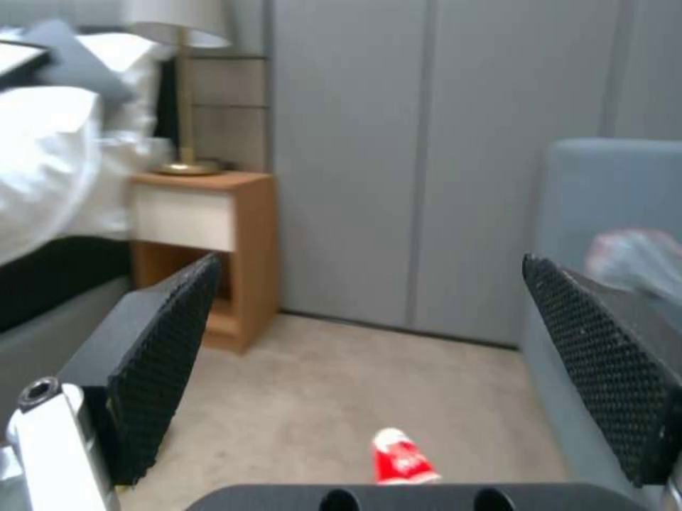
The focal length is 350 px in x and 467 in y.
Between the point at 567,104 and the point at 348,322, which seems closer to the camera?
the point at 567,104

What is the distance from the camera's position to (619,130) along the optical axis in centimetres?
106.1

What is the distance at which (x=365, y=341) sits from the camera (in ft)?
4.19

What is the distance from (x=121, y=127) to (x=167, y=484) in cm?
81.0

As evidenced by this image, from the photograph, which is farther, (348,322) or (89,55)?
(348,322)

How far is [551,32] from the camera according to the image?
1043 mm

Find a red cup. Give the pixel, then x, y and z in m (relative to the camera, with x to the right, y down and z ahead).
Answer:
(402, 457), at (0.128, 0.308, 0.696)

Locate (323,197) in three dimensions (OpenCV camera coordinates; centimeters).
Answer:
(-5.9, -15.9, 129.5)

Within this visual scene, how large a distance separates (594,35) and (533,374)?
0.79 meters

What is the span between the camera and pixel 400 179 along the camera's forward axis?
1.23 metres

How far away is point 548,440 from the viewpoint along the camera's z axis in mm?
890

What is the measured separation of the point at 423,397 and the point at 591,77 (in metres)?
0.90

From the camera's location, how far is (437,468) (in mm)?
806

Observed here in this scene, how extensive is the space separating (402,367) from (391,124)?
621 millimetres

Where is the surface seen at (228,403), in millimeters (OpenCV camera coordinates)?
(-307, 310, 957)

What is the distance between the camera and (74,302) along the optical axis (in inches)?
36.99

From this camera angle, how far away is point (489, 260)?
4.025ft
